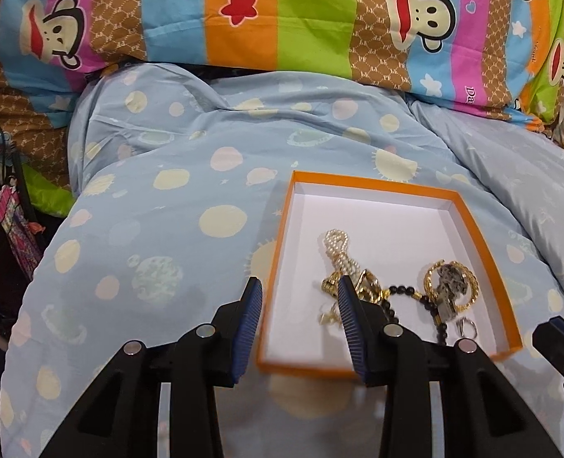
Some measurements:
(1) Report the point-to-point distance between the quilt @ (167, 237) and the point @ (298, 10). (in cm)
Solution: About 44.2 cm.
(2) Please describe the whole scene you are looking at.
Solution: A white tray with an orange rim sits on light blue spotted fabric and holds jewelry, including pearl-like beads, black beads and gold-coloured pieces. Behind it is a colourful fabric with cartoon faces and stars. Dark gripper fingers reach in from the bottom of the view.
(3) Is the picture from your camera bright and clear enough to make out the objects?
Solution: Yes, the scene is evenly lit and the main objects are reasonably sharp.
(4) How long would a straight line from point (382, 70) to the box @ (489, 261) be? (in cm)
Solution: About 43.7 cm, straight-line.
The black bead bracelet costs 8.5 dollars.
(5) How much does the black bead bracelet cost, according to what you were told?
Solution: 8.5 dollars
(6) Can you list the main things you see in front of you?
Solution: Jewelry, an orange-rimmed white tray, patterned fabrics, gripper fingers
